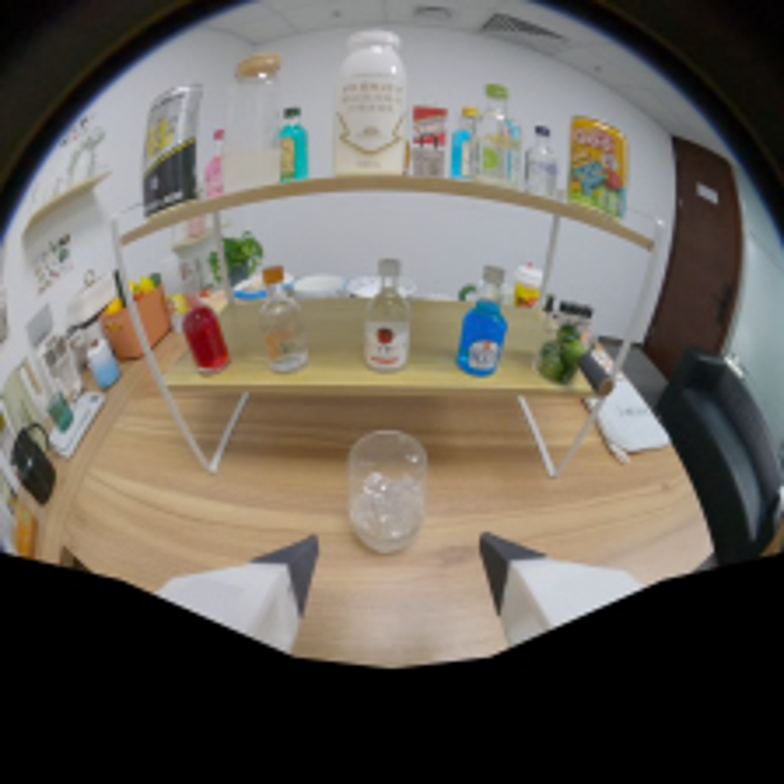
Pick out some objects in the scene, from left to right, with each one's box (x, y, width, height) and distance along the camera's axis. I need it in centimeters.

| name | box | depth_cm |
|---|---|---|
| two-tier wooden shelf rack | [112, 175, 553, 297] | 34.5 |
| red liquid bottle | [182, 298, 49, 76] | 23.9 |
| clear glass bottle | [206, 130, 18, 70] | 22.6 |
| clear glass bottle | [259, 266, 49, 105] | 24.9 |
| clear glass cup | [350, 430, 77, 123] | 29.1 |
| clear glass bottle | [364, 259, 46, 112] | 24.2 |
| blue liquid bottle | [455, 266, 53, 112] | 24.7 |
| clear glass bottle | [525, 126, 31, 74] | 22.1 |

